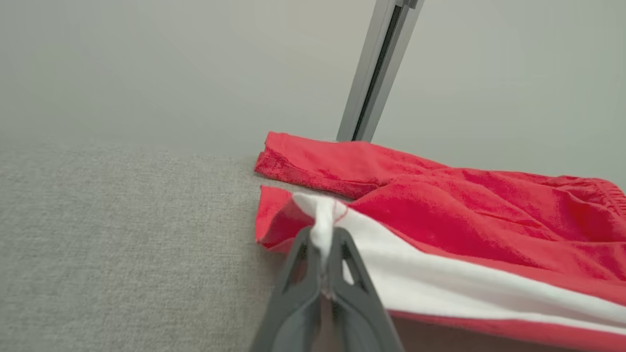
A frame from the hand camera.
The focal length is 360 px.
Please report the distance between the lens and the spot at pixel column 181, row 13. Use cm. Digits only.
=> 51.1
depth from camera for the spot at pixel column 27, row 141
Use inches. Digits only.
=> 9.9
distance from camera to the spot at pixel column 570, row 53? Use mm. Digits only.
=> 605
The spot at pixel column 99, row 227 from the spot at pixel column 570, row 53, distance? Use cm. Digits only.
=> 73.7
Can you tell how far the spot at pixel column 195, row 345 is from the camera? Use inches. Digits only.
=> 5.5
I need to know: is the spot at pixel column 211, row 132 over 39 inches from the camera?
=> Nope.
